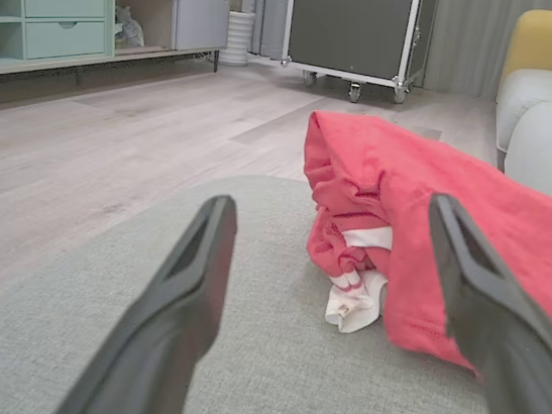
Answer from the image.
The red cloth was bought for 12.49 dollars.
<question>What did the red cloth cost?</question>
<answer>The red cloth cost 12.49 dollars.</answer>
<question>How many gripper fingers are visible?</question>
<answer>Two fingers</answer>
<question>please estimate depth for point (542,100)
A rough figure will do. Spell it out.</question>
<answer>One hundred fifty-seven centimetres</answer>
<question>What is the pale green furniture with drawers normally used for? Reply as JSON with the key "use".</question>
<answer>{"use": "storing household items"}</answer>
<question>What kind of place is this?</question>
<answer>It looks like a living room with a pale wood-look floor and a grey rug.</answer>
